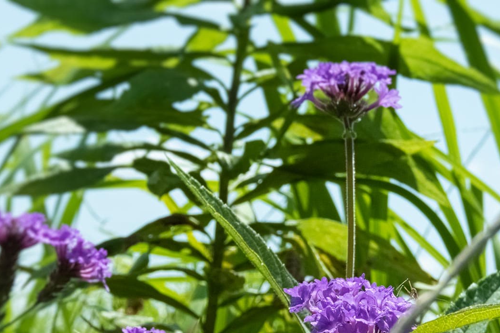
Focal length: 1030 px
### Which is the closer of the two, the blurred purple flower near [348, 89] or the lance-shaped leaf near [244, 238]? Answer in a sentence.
Looking at the blurred purple flower near [348, 89] and the lance-shaped leaf near [244, 238], what sits nearer the lens is the lance-shaped leaf.

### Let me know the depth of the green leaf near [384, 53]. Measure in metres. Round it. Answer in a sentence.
Along the camera's viewing axis, the green leaf near [384, 53] is 0.53 metres out.

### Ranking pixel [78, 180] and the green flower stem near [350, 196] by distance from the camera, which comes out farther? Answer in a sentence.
Of pixel [78, 180] and the green flower stem near [350, 196], the one sitting further away is pixel [78, 180].

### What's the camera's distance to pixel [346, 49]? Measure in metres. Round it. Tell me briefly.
Pixel [346, 49] lies at roughly 0.53 metres from the camera.

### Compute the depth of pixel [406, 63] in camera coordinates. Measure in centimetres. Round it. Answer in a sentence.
In this image, the depth of pixel [406, 63] is roughly 53 centimetres.

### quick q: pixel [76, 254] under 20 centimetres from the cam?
Nope.

